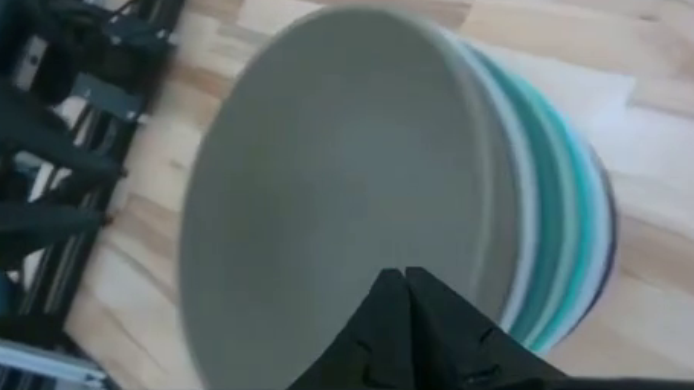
[request] Give me the depth of the spot at pixel (476,23). [millimeters]
[reply] 432 mm.
[request] Find the depth of the spot at pixel (310,104). [millimeters]
[reply] 171 mm.
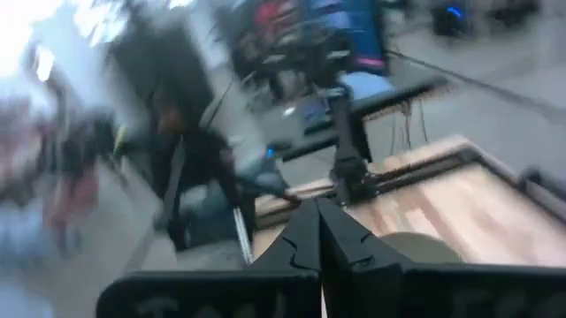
[request] Give me the depth of the spot at pixel (72,179). [millimeters]
[reply] 2482 mm.
[request] Find the depth of the spot at pixel (96,247). [millimeters]
[reply] 2595 mm.
